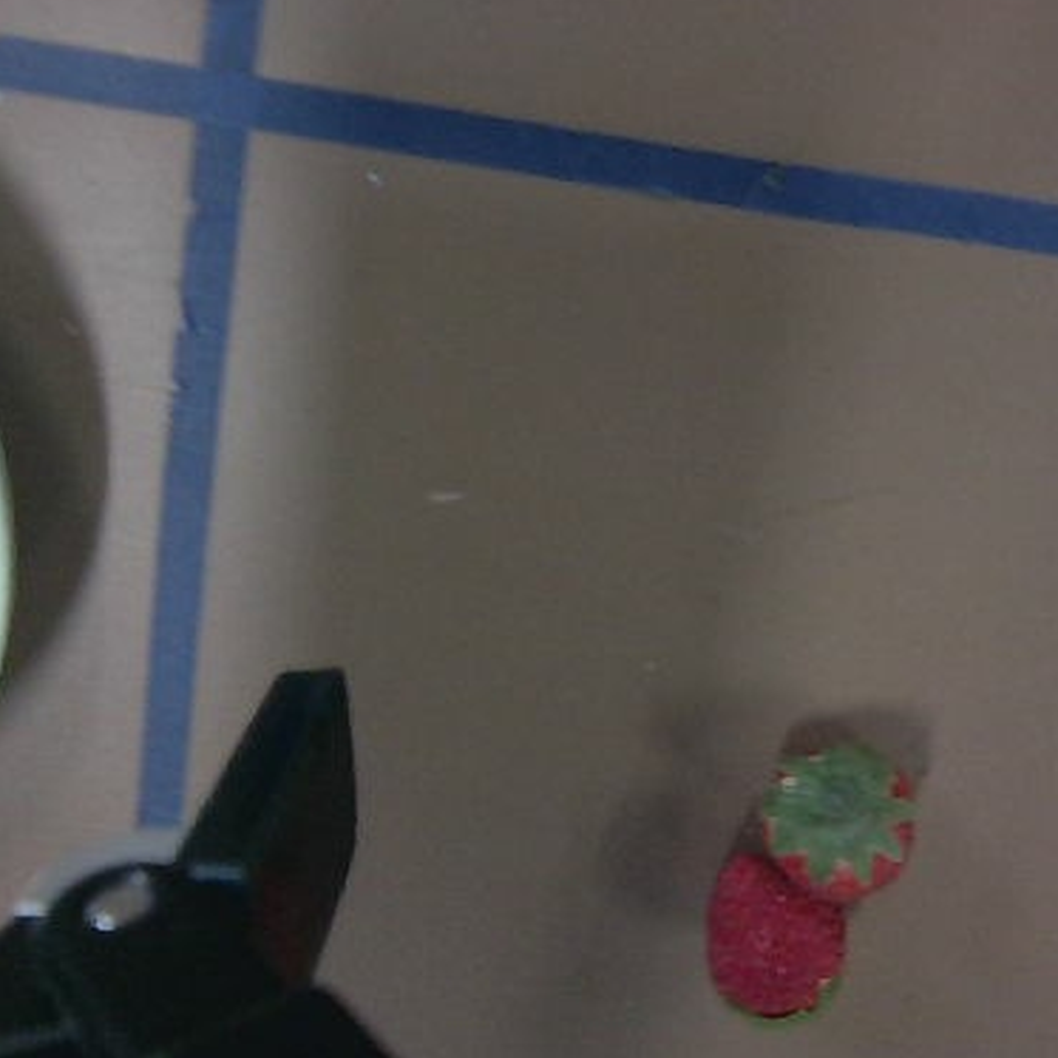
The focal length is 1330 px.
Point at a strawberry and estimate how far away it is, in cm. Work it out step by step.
Position in the image: (838, 809)
Endpoints: (836, 744), (836, 903)
Apparent span = 903 − 744 = 159 px
Real span ≈ 3.1 cm
Depth = focal length × real span / apparent span = 1330 × 3.1 / 159 = 25.9 cm
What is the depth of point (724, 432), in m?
0.262
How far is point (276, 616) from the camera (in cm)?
27.4
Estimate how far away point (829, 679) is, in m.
0.283
